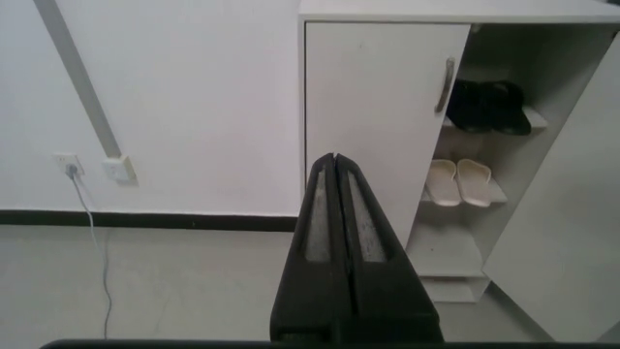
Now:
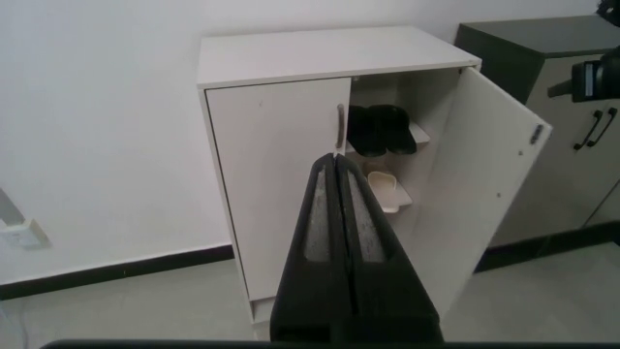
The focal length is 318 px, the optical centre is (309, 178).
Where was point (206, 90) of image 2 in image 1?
[307, 23]
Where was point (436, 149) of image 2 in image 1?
[553, 138]
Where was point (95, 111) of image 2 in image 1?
[195, 57]
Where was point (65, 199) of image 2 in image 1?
[156, 141]
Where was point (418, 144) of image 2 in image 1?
[533, 128]
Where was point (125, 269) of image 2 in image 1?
[195, 221]
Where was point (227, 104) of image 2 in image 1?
[326, 43]
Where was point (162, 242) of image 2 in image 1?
[231, 201]
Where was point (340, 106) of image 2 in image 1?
[450, 60]
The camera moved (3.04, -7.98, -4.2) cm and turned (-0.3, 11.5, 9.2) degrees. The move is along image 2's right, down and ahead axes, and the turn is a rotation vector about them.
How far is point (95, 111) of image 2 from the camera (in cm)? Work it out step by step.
Match in image 1: (195, 57)
Lens distortion: small
With the camera's turn undone = (195, 57) rotated by (0.3, -11.5, -9.2) degrees = (95, 69)
Shift in y = 69 - 111 = -42 px
Pixels from centre = 69 - 178 = -109 px
Depth = (focal length × move down - pixels from centre × move ahead) / shift = (318 × (-7.98) - (-109) × (-4.2)) / (-42) = (-2537.64 - 457.8) / (-42) = -2995.44 / (-42) = 71.3 cm
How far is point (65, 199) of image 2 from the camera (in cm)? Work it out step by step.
Match in image 1: (156, 141)
Lens distortion: small
With the camera's turn undone = (156, 141) rotated by (0.3, -11.5, -9.2) degrees = (63, 168)
Shift in y = 168 - 199 = -31 px
Pixels from centre = 168 - 178 = -10 px
Depth = (focal length × move down - pixels from centre × move ahead) / shift = (318 × (-7.98) - (-10) × (-4.2)) / (-31) = (-2537.64 - 42) / (-31) = -2579.64 / (-31) = 83.2 cm
